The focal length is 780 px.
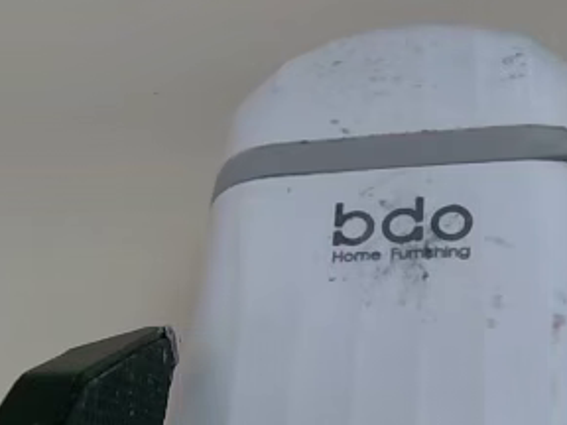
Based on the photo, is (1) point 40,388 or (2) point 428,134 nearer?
(1) point 40,388

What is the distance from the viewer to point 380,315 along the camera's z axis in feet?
0.328

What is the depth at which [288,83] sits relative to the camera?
0.135 m

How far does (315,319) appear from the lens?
0.102 m

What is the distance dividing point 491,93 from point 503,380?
0.160 feet

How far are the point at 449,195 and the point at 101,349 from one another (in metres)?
0.051

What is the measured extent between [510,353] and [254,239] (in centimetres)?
4.1

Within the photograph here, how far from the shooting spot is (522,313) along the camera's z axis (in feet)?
0.311

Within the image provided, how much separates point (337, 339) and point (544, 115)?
47 mm

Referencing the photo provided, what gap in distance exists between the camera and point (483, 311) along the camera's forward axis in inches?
3.78

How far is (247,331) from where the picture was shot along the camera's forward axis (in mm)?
105

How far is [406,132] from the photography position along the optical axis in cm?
11.9

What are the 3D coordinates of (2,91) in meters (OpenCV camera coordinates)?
(-0.075, -0.032, 0.221)

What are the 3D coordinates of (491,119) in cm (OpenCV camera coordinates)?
(3.1, -1.4, 11.6)

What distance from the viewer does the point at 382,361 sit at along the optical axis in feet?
0.314

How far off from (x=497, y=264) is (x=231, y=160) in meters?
0.049

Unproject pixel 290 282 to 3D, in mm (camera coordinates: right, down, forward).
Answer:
(1, 10, 107)

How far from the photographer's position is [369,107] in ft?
0.408

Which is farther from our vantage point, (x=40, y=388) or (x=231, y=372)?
(x=231, y=372)
